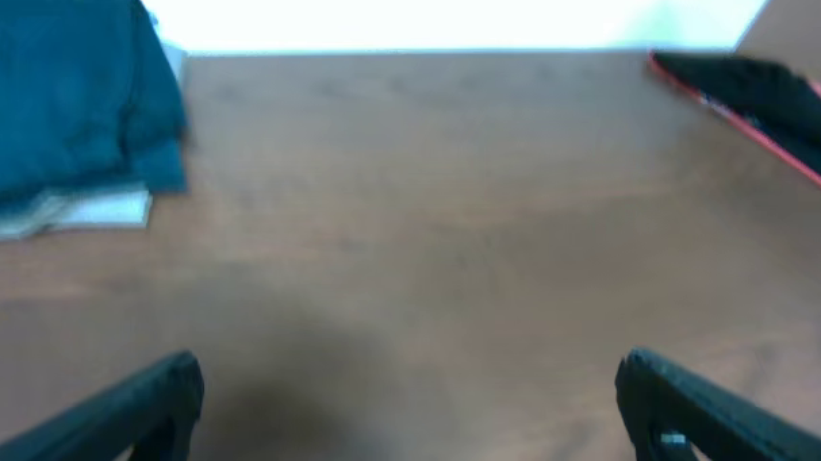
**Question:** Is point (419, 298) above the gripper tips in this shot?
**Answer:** Yes.

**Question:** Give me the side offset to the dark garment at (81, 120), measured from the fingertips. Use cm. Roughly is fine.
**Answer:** Left 23 centimeters.

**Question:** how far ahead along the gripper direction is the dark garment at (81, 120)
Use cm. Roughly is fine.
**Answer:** 24 centimeters.

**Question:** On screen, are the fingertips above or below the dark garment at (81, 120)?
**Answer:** Below.

